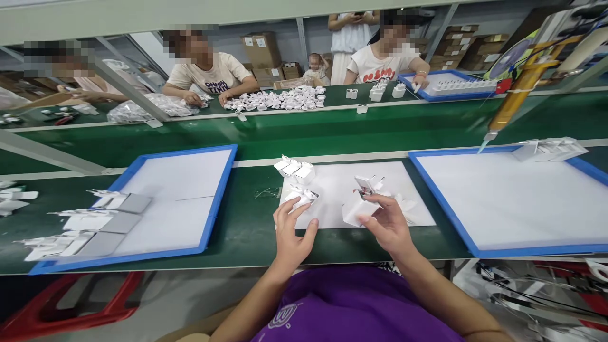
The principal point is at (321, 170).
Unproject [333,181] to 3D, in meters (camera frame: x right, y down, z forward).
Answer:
(0.034, 0.044, 0.453)

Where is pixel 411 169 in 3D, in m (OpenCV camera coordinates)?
(0.271, -0.001, 0.463)

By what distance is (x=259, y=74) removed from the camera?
7.955 ft

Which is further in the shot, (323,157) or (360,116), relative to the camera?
(360,116)

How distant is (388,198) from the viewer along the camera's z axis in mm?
231

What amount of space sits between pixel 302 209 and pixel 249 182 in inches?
11.44

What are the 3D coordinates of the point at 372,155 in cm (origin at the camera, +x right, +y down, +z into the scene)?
(17.5, -6.9, 52.8)

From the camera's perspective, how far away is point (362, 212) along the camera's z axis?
0.727 feet

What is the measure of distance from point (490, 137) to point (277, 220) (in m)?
0.50

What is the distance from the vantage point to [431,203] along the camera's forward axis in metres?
0.39

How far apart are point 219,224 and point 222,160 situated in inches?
10.30

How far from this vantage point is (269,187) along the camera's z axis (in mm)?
462

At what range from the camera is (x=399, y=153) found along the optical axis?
0.52m

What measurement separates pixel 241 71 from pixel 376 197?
49.34 inches

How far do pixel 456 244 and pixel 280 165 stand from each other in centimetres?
48.4

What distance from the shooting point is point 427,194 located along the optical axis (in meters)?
0.40

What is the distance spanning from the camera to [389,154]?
52.0 cm

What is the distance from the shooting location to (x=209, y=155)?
1.743 feet

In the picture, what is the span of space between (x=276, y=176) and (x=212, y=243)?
26.9 cm
